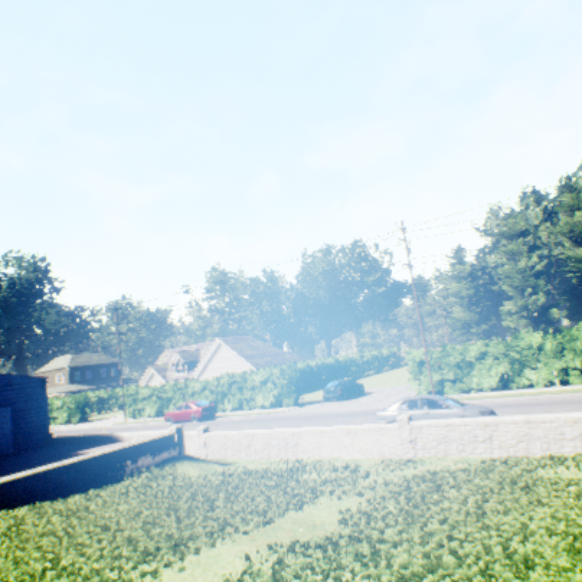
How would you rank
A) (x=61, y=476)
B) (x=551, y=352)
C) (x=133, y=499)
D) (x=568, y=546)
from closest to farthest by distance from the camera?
(x=568, y=546)
(x=133, y=499)
(x=61, y=476)
(x=551, y=352)

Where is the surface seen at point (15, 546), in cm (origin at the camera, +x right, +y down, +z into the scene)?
(-523, 489, 876)

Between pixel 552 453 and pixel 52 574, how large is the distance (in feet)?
43.6

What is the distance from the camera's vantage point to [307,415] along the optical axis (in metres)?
31.7

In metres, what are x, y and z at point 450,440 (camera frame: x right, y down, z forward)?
(5.34, 5.08, 15.41)

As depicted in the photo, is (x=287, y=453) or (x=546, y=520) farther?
(x=287, y=453)

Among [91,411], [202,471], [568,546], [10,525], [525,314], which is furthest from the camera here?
[525,314]

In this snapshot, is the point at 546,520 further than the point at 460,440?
No

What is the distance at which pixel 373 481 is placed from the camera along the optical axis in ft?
41.8

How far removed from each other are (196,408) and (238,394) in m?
4.44

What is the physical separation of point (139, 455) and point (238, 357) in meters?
37.0

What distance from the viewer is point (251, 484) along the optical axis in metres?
13.7

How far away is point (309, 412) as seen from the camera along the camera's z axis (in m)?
33.1

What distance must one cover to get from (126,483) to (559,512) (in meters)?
12.9

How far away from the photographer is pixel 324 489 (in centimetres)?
1230

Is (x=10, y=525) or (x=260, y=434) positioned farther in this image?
(x=260, y=434)

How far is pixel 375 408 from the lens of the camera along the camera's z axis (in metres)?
30.1

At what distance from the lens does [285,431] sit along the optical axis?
1904 cm

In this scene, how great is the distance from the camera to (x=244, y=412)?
3891 centimetres

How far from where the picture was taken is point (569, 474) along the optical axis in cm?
1152

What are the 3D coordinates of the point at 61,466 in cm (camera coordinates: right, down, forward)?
(-745, 575, 1499)

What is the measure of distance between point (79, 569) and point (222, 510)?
3553 mm

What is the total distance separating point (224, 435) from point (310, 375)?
34.8 m
